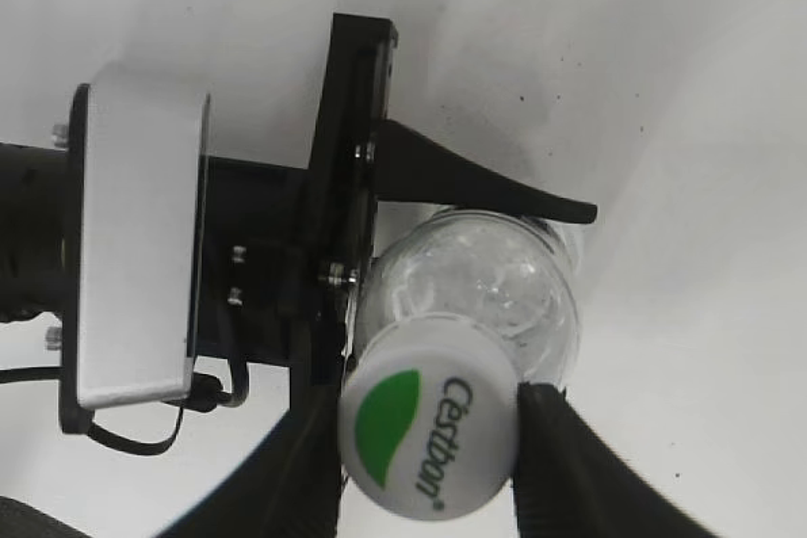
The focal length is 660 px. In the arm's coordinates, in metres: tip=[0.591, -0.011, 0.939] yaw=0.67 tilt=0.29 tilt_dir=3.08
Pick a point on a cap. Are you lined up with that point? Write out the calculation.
Cap: at (429, 435)
Spot straight below the gripper: (429, 435)
Error right in the picture ≈ 0.002 m
Error up in the picture ≈ 0.005 m
Picture right, in the arm's axes = (cos(yaw), sin(yaw)) = (cos(0.67), sin(0.67)) = (0.784, 0.621)
Picture up, in the arm's axes = (-sin(yaw), cos(yaw)) = (-0.621, 0.784)
Move = error right * picture right + error up * picture up = 0.002 * (0.784, 0.621) + 0.005 * (-0.621, 0.784) = (-0.002, 0.005) m
Target = tip + move = (0.591, -0.011) + (-0.002, 0.005) = (0.589, -0.006) m
Length of the move = sqrt((-0.002)^2 + 0.005^2) = 0.005 m
Lined up (within 0.02 m)? 0.005 < 0.02, so yes
